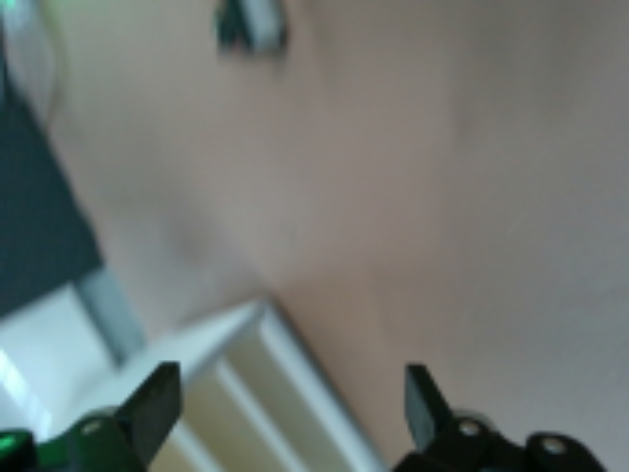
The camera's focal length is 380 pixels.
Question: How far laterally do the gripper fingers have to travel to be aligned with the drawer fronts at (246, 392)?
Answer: 64 mm left to line up with the drawer fronts at (246, 392).

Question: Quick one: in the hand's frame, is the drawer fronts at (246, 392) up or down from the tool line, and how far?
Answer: Jog 115 mm down.

